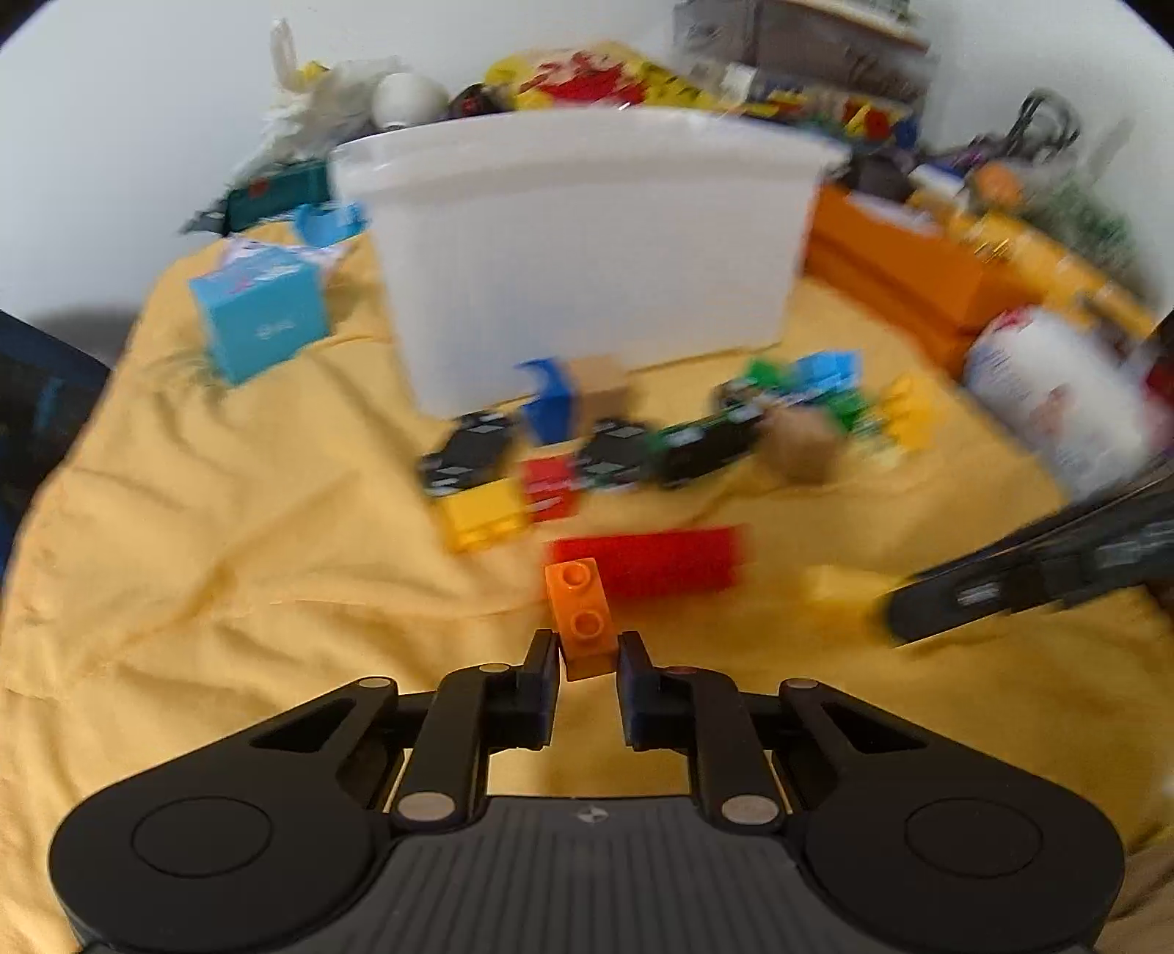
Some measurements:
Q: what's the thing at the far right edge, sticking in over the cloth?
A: It's a blurry black arm-like part with a rounded tip, possibly another gripper's finger.
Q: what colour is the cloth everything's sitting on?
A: Yellow-orange
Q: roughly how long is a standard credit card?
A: A standard credit card is about 8.6 cm long.
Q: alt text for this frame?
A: A robot gripper holds a small toy brick above a cloth-covered surface with scattered blocks and a plastic tub behind.
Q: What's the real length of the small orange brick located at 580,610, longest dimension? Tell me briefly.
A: around 1.3 in
